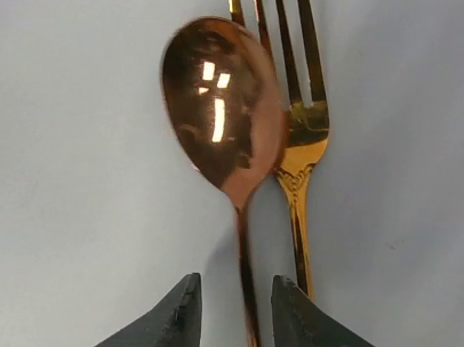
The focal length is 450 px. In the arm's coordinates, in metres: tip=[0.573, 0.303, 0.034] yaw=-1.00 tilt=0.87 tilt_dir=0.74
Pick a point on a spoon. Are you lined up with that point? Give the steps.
Spoon: at (221, 97)
Where the gripper would land if it went straight down: (241, 277)
Offset right in the picture ≈ -0.002 m
Offset up in the picture ≈ 0.058 m
Picture right, in the arm's axes = (cos(yaw), sin(yaw)) = (cos(-1.00), sin(-1.00)) = (0.540, -0.841)
Picture up, in the arm's axes = (-sin(yaw), cos(yaw)) = (0.841, 0.540)
Move = offset right × picture right + offset up × picture up = -0.002 × (0.540, -0.841) + 0.058 × (0.841, 0.540) = (0.048, 0.033) m
Target = tip + move = (0.573, 0.303) + (0.048, 0.033) = (0.621, 0.336) m
Distance to move = √(0.048² + 0.033²) = 0.058 m
Lined up (within 0.02 m)? 0.058 ≥ 0.02, so no
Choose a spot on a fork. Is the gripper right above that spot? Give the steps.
Fork: at (301, 137)
Where the gripper would land if it went straight down: (241, 277)
Offset right in the picture ≈ 0.021 m
Offset up in the picture ≈ 0.047 m
Picture right, in the arm's axes = (cos(yaw), sin(yaw)) = (cos(-1.00), sin(-1.00)) = (0.540, -0.841)
Picture up, in the arm's axes = (-sin(yaw), cos(yaw)) = (0.841, 0.540)
Move = offset right × picture right + offset up × picture up = 0.021 × (0.540, -0.841) + 0.047 × (0.841, 0.540) = (0.051, 0.008) m
Target = tip + move = (0.573, 0.303) + (0.051, 0.008) = (0.624, 0.311) m
Distance to move = √(0.051² + 0.008²) = 0.052 m
Lined up (within 0.02 m)? 0.052 ≥ 0.02, so no
